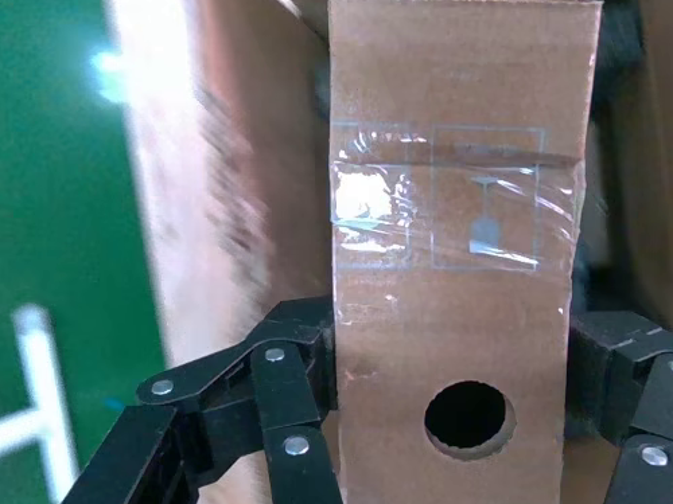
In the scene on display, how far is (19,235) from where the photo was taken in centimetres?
48.3

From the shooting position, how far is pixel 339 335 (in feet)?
0.44

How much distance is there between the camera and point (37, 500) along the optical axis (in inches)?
19.11

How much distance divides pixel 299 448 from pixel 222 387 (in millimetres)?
30

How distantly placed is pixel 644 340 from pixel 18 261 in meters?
0.48

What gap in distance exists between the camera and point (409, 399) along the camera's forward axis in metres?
0.14

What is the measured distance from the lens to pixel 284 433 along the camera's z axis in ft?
0.33

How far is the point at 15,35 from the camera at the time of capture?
47.4cm

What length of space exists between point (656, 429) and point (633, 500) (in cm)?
1.9

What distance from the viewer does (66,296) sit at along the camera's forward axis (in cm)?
47.8

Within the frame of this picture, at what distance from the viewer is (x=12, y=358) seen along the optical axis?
1.608 feet

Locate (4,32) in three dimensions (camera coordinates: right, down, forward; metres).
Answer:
(-0.253, -0.168, 0.476)

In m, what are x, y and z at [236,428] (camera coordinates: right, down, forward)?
(-0.020, 0.035, 0.117)
